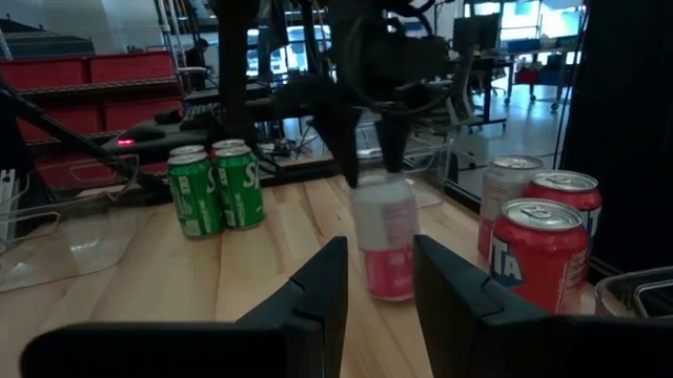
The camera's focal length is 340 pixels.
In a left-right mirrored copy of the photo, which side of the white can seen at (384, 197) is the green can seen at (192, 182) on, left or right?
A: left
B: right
B
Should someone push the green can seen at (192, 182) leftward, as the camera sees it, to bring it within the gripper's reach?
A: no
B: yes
A
